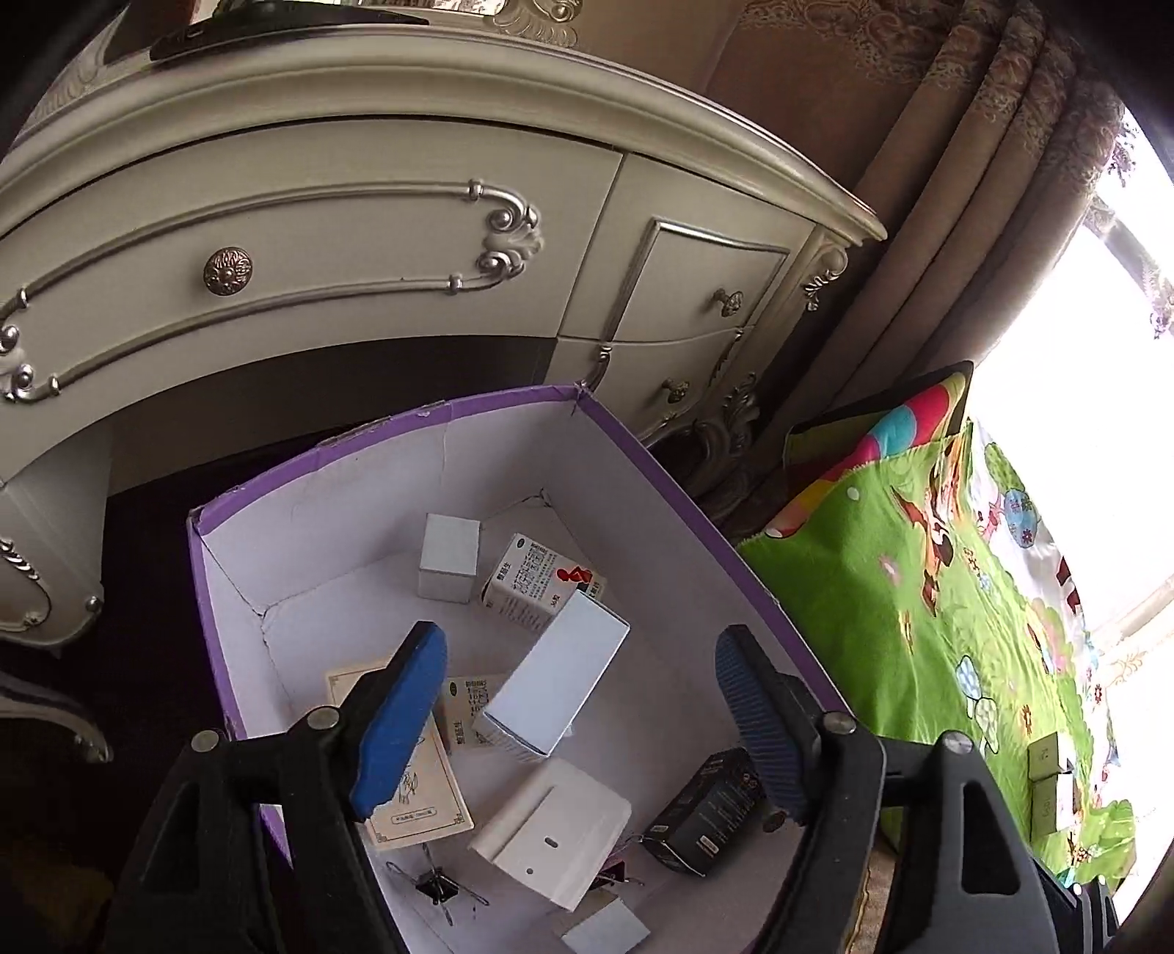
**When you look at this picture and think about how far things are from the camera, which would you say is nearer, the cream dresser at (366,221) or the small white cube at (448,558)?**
The cream dresser.

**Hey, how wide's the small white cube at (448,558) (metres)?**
Something like 0.034 m.

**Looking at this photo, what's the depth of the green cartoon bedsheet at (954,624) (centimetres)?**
Maybe 28.1 cm.

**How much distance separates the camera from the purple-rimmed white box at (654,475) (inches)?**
Roughly 10.1 in from the viewpoint.

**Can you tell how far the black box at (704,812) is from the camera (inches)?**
Roughly 8.5 in.

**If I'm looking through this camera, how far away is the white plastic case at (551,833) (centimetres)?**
The camera is 19.1 cm from the white plastic case at (551,833).

